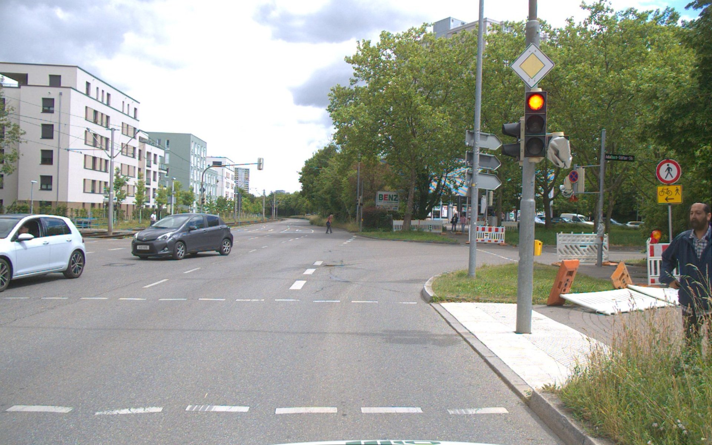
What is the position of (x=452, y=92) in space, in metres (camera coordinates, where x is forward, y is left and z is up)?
(42.58, -6.45, 8.58)

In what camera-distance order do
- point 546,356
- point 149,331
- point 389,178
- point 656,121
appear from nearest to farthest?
point 546,356
point 149,331
point 656,121
point 389,178

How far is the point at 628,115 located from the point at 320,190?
48.4 metres

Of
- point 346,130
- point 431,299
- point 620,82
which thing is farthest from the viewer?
point 346,130

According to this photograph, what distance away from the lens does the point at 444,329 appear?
8.47 m

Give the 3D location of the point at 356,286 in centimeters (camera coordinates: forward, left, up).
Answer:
(1320, 11, -143)

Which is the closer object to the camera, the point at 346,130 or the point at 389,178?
the point at 346,130

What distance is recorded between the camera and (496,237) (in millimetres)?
41287

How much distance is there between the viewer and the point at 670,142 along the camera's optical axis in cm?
1628

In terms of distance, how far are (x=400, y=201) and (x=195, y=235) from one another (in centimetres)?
3605

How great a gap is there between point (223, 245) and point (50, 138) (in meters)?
58.5

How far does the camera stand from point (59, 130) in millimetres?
69882

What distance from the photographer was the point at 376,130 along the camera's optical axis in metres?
44.1

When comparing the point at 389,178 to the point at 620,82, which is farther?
the point at 389,178

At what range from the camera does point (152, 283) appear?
1322cm

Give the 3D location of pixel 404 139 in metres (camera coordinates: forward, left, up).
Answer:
(45.34, -3.22, 5.69)

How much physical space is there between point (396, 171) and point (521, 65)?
137ft

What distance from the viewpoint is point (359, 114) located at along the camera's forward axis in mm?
42169

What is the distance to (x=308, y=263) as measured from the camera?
61.8 ft

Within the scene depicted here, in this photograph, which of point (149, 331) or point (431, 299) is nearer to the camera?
point (149, 331)

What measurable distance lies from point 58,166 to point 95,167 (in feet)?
28.1

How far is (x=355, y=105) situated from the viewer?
46772 millimetres

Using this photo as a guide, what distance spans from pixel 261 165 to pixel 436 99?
16375 millimetres
